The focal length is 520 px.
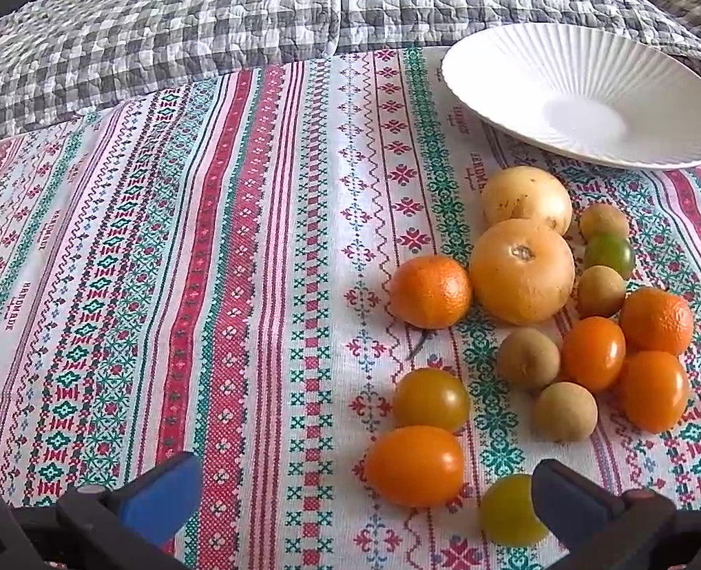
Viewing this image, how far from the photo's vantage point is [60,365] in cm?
25.6

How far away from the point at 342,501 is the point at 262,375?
7.3 centimetres

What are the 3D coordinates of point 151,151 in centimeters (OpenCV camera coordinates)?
(-15.6, -10.8, 37.5)

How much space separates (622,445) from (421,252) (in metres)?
0.15

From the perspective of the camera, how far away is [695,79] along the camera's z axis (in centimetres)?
31.5

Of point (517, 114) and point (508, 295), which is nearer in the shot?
point (508, 295)

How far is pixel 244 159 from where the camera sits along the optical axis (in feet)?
1.16

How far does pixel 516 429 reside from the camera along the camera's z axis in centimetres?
20.8

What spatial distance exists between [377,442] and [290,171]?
201 mm

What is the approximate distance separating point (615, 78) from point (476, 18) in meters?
0.14

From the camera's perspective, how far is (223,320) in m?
0.26

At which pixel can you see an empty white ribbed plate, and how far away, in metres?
(521, 71), 0.366 metres

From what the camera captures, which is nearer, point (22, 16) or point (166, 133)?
point (166, 133)

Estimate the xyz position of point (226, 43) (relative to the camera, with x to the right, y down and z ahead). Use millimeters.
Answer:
(-113, -224, 425)

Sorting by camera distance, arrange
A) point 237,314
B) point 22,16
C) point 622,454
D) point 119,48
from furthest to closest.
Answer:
1. point 22,16
2. point 119,48
3. point 237,314
4. point 622,454

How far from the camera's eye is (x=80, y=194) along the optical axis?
35.4cm

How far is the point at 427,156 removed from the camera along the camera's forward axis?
0.33 metres

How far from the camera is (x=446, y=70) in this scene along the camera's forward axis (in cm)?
33.3
